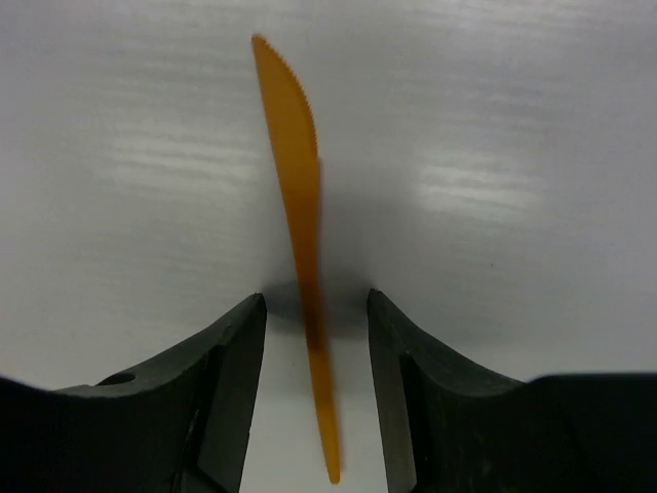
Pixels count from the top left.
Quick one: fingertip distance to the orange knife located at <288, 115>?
66 millimetres
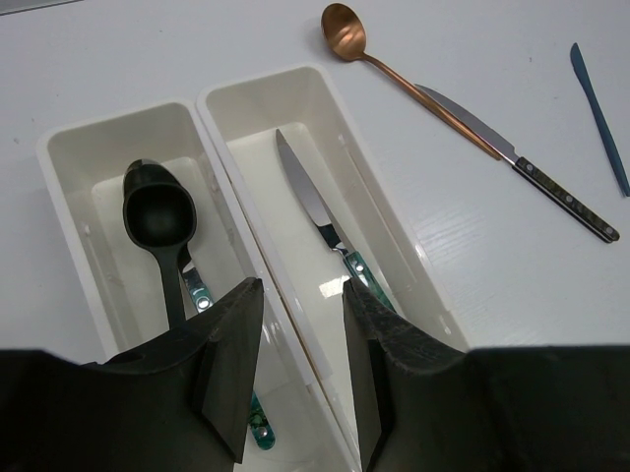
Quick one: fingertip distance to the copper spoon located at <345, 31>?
283 millimetres
